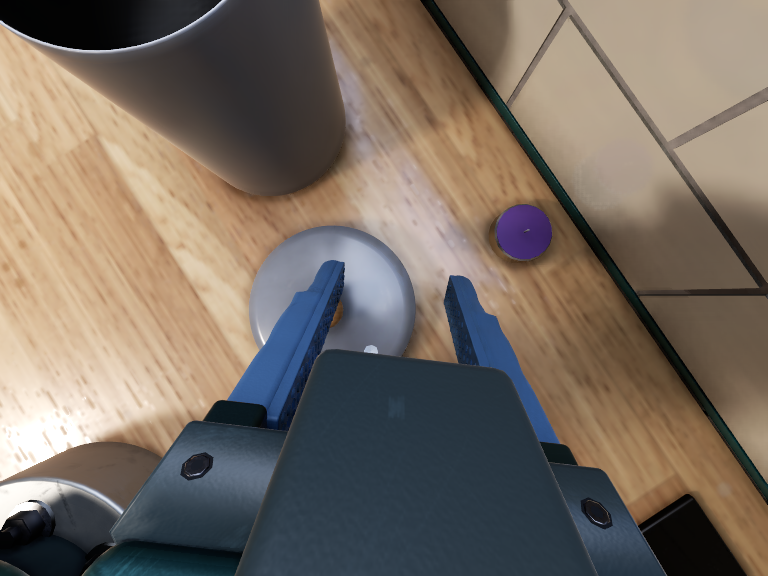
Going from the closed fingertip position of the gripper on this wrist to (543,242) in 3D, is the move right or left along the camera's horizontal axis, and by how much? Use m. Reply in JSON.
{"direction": "right", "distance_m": 0.098}

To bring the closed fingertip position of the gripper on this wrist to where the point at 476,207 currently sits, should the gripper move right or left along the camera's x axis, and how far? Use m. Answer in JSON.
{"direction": "right", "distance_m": 0.059}

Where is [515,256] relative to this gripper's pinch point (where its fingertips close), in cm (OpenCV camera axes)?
(8.0, -1.8, 3.9)

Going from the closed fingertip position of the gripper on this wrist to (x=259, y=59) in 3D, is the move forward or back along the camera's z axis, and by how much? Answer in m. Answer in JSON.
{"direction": "back", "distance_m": 0.054}

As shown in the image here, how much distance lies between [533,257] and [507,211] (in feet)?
0.11

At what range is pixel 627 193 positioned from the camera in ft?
0.56

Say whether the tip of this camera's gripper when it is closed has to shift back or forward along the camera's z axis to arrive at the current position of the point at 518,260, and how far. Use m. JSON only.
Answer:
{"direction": "forward", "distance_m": 0.041}

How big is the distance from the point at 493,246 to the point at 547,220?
0.04 meters

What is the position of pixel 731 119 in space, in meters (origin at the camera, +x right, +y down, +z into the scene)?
(0.124, -0.060, 0.113)

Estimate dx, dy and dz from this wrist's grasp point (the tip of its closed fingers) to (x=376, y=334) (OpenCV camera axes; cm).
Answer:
(-1.1, 3.2, 3.1)

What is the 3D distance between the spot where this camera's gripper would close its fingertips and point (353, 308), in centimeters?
4.2

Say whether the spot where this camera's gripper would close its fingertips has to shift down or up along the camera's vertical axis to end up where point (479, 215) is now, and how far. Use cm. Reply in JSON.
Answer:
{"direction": "up", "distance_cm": 4.8}

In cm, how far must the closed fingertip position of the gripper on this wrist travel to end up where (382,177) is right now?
9.5

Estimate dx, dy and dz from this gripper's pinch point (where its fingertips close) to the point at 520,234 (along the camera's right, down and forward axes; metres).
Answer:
(0.083, -0.032, 0.039)

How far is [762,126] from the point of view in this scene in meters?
0.11

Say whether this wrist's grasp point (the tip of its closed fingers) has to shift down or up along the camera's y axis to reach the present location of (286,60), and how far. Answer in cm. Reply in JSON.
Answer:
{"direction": "up", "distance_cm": 8.7}

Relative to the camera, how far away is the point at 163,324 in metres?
0.23

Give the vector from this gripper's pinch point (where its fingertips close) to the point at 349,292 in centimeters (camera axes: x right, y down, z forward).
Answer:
(-2.7, 0.6, 3.0)

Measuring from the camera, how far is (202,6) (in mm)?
185

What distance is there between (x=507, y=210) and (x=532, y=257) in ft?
0.11
